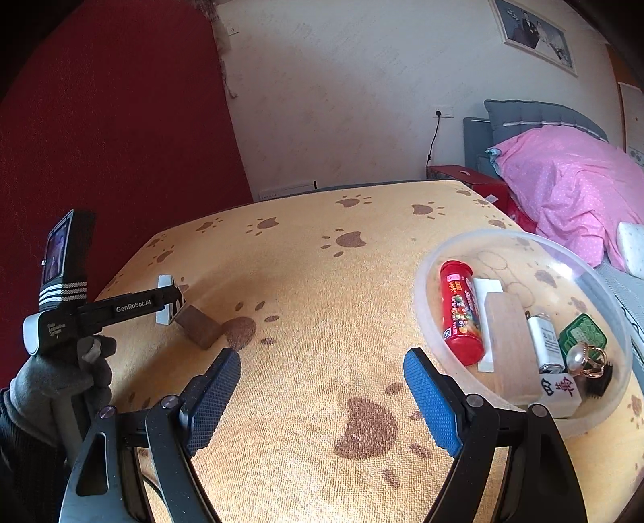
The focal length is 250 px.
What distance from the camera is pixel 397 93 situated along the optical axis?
1.18 m

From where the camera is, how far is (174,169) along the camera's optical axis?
702 mm

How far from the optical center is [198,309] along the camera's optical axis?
258 millimetres

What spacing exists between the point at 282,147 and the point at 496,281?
1.58m

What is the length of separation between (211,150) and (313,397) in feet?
4.07

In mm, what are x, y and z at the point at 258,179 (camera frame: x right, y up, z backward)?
(-448, 713, -1553)

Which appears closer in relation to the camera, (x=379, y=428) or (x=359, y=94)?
(x=379, y=428)

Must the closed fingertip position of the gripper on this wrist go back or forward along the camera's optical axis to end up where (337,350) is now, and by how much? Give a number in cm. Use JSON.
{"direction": "forward", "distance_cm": 5.9}

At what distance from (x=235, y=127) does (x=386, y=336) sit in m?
1.68

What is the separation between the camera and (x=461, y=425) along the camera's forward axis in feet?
0.20

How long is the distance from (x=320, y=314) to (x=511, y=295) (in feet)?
0.55

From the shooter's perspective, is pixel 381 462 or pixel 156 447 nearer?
pixel 156 447

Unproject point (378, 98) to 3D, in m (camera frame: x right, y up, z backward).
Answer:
(0.345, 1.168, -1.215)

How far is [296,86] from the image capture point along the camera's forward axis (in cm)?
118.0

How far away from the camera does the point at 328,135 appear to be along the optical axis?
137.7 cm

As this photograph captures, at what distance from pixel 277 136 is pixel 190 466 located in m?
1.69

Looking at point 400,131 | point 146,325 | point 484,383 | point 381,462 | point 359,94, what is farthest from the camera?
point 400,131

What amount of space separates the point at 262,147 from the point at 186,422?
66.44 inches

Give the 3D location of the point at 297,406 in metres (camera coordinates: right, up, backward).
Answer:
(-0.018, -0.084, -0.155)

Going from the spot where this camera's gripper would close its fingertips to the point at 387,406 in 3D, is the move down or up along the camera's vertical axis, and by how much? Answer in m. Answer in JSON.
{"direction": "down", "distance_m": 0.043}

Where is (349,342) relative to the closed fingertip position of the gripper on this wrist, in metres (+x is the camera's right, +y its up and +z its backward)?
(0.020, -0.010, -0.062)

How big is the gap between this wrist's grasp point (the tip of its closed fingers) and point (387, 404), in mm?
61

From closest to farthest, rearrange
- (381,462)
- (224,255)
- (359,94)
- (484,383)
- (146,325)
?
(381,462) → (484,383) → (146,325) → (224,255) → (359,94)

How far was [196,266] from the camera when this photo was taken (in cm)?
34.1

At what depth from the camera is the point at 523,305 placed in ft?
0.58

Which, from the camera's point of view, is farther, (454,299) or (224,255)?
(224,255)

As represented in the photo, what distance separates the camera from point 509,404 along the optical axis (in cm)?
9.2
